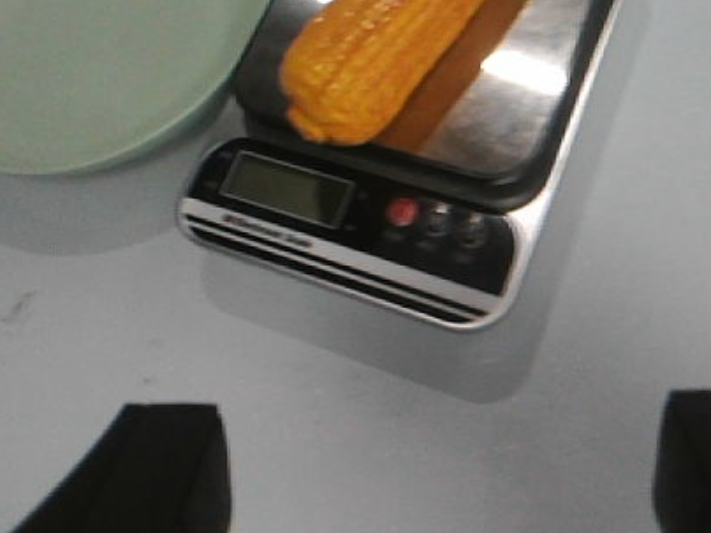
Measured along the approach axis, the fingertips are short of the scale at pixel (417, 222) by 21.6 cm.
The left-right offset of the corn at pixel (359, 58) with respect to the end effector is 2.7 cm left.
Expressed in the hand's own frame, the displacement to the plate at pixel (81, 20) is 17.8 cm left, 1.3 cm up and 35.0 cm forward.
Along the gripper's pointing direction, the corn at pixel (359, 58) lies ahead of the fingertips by 21.2 cm.
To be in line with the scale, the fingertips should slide 0.6 cm left.
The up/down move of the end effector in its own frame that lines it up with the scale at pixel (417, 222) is 4.6 cm down.
